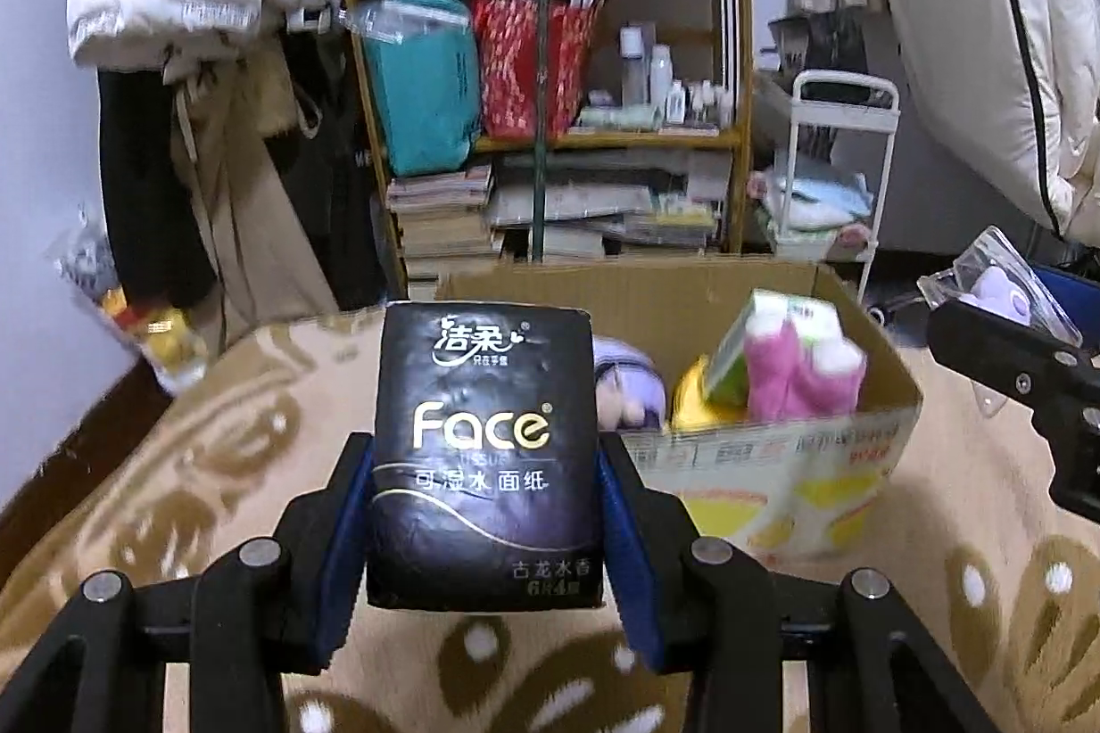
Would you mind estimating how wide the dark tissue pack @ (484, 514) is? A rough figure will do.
Around 0.04 m.

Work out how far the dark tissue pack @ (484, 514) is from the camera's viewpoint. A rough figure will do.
Around 0.10 m.

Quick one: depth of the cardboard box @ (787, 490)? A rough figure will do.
Around 0.21 m.

